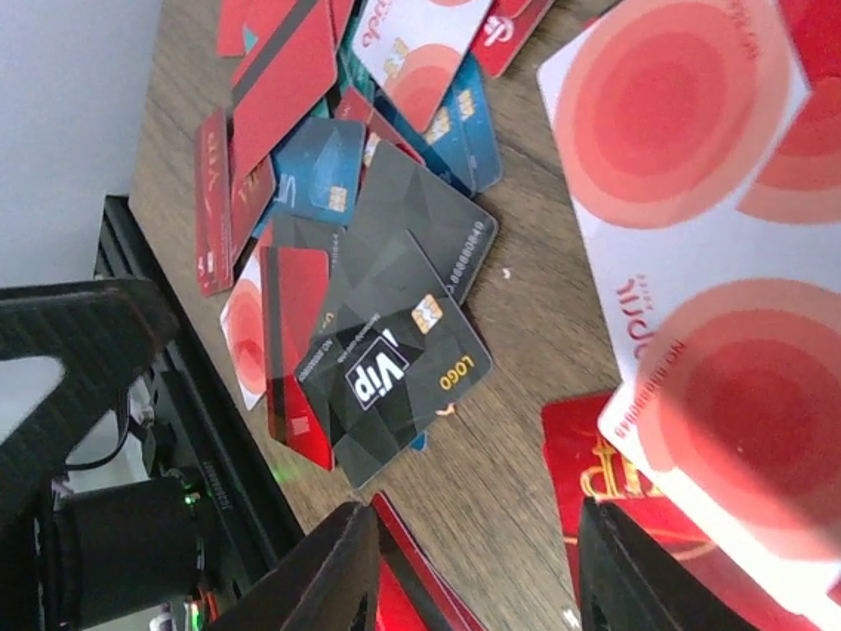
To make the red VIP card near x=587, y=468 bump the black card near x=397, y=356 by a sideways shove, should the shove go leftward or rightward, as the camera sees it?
leftward
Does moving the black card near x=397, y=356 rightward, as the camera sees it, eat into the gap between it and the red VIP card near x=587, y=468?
yes
